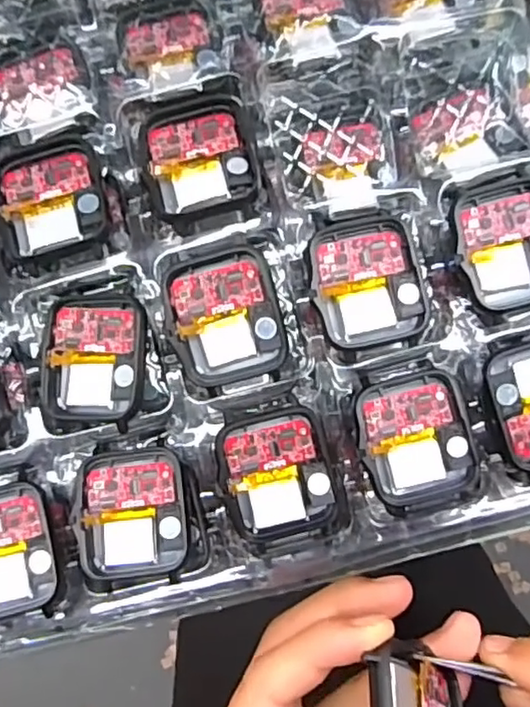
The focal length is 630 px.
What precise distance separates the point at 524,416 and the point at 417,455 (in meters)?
0.039

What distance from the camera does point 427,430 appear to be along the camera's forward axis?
0.218 meters

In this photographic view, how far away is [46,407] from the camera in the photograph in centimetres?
21.8

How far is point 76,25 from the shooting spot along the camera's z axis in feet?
0.785

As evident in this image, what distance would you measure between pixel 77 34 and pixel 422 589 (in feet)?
1.131

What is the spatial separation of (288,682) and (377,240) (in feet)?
0.487

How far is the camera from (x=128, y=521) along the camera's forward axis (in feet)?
0.698

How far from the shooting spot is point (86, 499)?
21.3 cm

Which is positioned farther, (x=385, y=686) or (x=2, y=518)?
(x=2, y=518)

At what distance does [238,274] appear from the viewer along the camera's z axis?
0.703 feet

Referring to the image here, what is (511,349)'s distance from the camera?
22.1 centimetres

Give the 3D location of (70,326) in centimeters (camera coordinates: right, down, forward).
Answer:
(-6.7, -0.9, 22.0)

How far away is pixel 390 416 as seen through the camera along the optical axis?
0.217 m

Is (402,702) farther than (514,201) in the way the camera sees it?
No

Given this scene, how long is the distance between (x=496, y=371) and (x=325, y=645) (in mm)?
109

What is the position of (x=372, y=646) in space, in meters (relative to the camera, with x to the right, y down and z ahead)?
(0.032, 0.087, 0.178)

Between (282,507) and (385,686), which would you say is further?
(282,507)

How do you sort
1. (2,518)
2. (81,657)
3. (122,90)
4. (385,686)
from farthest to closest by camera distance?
(81,657)
(122,90)
(2,518)
(385,686)

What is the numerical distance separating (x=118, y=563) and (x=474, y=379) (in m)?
0.137

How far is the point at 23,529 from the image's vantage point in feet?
0.693

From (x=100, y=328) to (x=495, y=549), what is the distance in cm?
92.1

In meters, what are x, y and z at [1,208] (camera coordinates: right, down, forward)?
(-0.091, -0.050, 0.223)

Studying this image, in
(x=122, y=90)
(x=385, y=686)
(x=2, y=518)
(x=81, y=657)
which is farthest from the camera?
(x=81, y=657)
